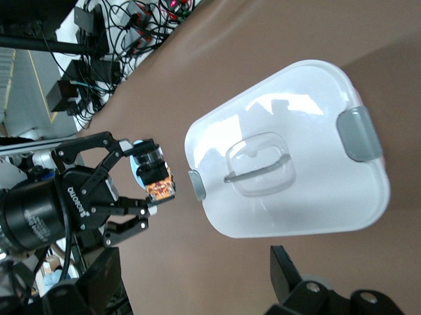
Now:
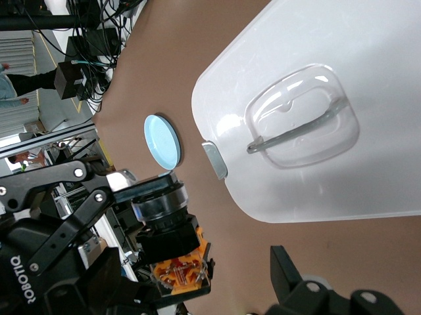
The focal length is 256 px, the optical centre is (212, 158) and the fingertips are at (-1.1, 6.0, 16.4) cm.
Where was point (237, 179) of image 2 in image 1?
[212, 201]
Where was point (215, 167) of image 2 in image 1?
[196, 190]
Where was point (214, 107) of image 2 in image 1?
[202, 146]
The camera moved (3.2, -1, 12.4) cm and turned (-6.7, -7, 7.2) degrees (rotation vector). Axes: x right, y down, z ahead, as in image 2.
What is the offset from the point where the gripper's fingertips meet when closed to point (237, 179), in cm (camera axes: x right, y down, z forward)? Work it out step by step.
Same point in image 1: (212, 201)
Lens distortion: small
Corrected for the turn = (212, 201) rotated by (6.7, 7, -7.2) degrees = (247, 169)
Parallax in x = 247 - 237 = 10 px
Pixels from centre = 247 - 212 = 35 px
Depth = (focal length * move right - pixels from centre * move ahead) / parallax = (256 * 3.2 - 35 * 12.4) / 10 = (819.2 - 434) / 10 = 385.2 / 10 = 38.5 cm
Right of the camera = (x - centre x) * depth / focal length = (237 - 212) * 38.5 / 256 = 3.8 cm
Down from the camera = (y - centre y) * depth / focal length = (179 - 158) * 38.5 / 256 = 3.2 cm
From the fingertips = (right, down, depth) - fingertips = (3.8, 3.2, 38.5) - (-1.1, 6.0, 16.4) = (4.9, -2.8, 22.1) cm
Is that point where the fingertips would close? no
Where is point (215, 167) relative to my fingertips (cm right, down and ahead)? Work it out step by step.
Same point in image 1: (196, 190)
Lens distortion: small
Corrected for the turn = (196, 190) rotated by (6.7, 7, -7.2) degrees = (230, 160)
Parallax in x = 230 - 215 = 15 px
Pixels from centre = 230 - 212 = 18 px
Depth = (focal length * move right - pixels from centre * move ahead) / parallax = (256 * 3.2 - 18 * 12.4) / 15 = (819.2 - 223.2) / 15 = 596 / 15 = 39.7 cm
Right of the camera = (x - centre x) * depth / focal length = (215 - 212) * 39.7 / 256 = 0.5 cm
Down from the camera = (y - centre y) * depth / focal length = (167 - 158) * 39.7 / 256 = 1.4 cm
From the fingertips = (right, down, depth) - fingertips = (0.5, 1.4, 39.7) - (-1.1, 6.0, 16.4) = (1.6, -4.6, 23.3) cm
Is that point where the fingertips would close? no
